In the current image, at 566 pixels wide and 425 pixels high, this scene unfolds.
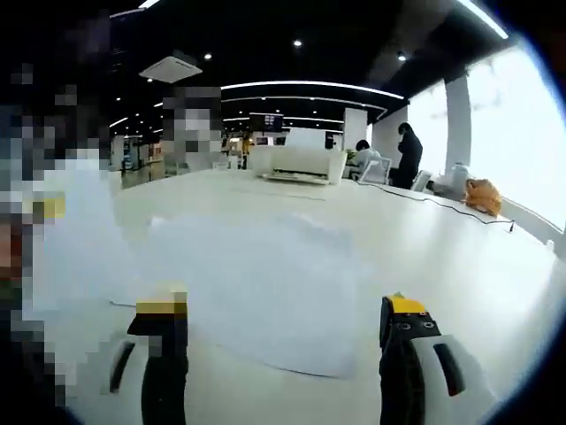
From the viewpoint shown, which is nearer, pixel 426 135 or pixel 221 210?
pixel 221 210

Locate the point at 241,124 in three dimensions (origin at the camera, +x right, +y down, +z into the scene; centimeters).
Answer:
(-131.7, -285.7, 528.2)

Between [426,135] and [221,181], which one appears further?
[426,135]

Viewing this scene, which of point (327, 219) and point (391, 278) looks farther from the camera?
point (327, 219)

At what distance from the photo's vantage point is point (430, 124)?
8.129ft

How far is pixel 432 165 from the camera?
2560mm

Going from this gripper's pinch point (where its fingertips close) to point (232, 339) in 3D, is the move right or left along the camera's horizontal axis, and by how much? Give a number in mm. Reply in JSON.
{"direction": "left", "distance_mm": 47}

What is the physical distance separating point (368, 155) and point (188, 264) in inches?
113.28

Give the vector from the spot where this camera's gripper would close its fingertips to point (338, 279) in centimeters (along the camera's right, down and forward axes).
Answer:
(4.5, 1.1, 5.0)

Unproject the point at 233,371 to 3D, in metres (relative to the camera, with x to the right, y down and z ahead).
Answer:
(-0.030, 0.094, 0.080)

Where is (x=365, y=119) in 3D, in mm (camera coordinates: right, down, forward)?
(2584, -2995, 4912)

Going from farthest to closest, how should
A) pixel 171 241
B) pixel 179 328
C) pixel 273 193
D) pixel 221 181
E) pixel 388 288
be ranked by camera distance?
1. pixel 221 181
2. pixel 273 193
3. pixel 171 241
4. pixel 388 288
5. pixel 179 328

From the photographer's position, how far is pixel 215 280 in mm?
164

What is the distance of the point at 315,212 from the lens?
1.259 feet

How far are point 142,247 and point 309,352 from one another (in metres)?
0.236

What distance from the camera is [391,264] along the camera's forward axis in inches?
8.00

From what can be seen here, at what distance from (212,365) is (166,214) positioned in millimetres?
318

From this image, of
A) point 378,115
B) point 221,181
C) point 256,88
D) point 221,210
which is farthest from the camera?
point 378,115

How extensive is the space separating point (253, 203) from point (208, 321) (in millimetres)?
331

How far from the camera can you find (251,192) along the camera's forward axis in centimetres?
52.7

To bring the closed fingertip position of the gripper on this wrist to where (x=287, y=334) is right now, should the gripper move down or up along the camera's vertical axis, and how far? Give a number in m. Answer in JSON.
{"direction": "down", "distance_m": 0.030}

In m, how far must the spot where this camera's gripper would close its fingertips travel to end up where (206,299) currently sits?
0.080

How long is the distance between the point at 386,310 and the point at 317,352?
54 millimetres

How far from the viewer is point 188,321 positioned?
0.111 m

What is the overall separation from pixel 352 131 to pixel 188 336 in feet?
20.076

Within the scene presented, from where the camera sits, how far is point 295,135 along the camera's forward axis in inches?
39.93

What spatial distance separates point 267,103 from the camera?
5233 millimetres
